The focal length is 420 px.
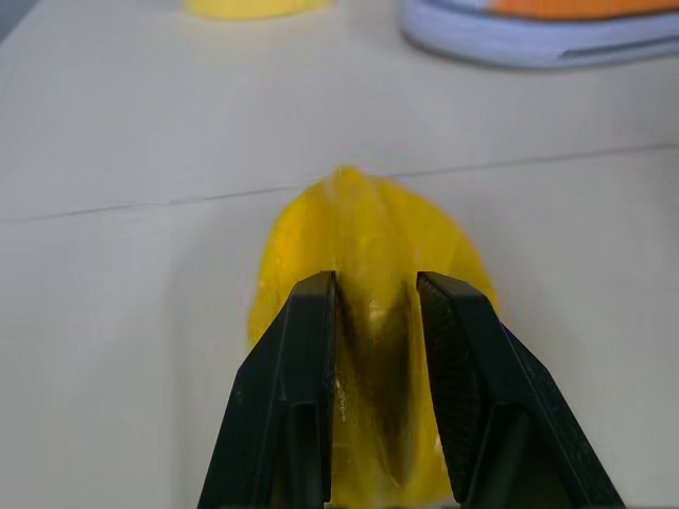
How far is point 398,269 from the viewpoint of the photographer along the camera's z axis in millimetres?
90

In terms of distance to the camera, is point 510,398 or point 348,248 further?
point 348,248

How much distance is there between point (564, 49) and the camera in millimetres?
241

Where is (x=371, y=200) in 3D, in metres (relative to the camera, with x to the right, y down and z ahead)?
(0.008, -0.014, 0.101)

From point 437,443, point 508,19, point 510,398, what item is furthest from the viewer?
point 508,19

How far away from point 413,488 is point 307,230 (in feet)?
0.207

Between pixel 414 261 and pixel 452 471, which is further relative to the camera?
pixel 414 261

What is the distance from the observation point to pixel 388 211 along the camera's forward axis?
0.348ft

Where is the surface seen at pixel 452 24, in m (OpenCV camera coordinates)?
(0.069, -0.142, 0.252)

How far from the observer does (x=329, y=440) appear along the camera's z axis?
0.217 ft

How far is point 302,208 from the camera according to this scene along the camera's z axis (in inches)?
4.40

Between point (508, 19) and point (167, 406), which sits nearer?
point (167, 406)

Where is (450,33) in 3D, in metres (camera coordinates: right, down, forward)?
(0.068, -0.138, 0.254)

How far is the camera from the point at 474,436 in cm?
6.3

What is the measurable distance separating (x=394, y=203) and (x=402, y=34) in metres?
0.247

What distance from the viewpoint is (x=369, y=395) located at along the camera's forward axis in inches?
3.25

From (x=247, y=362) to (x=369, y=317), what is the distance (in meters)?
0.028

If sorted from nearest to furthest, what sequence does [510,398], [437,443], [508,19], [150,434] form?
1. [510,398]
2. [437,443]
3. [150,434]
4. [508,19]

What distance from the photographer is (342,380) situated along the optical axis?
0.275 feet

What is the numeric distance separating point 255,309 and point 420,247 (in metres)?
0.044

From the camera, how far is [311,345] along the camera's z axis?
0.066m
